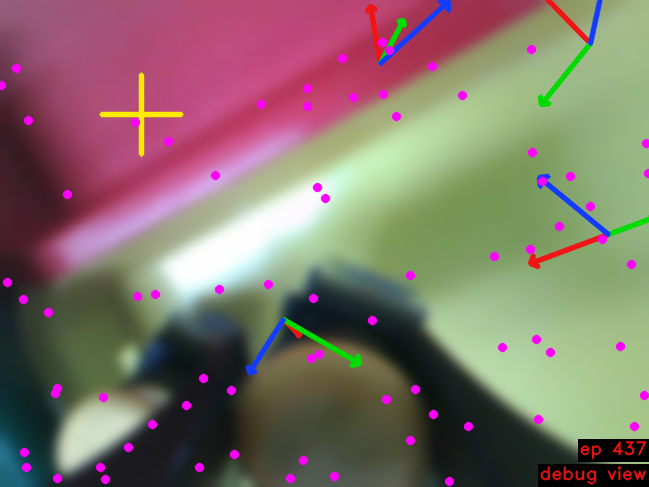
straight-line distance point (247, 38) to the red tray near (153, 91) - 43 millimeters.
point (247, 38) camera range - 193 millimeters.
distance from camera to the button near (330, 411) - 84 millimeters.
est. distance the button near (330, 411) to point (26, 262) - 149 millimeters.
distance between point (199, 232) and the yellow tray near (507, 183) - 125 millimeters.
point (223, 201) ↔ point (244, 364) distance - 105 millimeters.
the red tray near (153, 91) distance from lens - 200 millimeters.
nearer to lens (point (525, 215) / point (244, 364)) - Point (244, 364).
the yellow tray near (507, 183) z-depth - 194 millimeters.
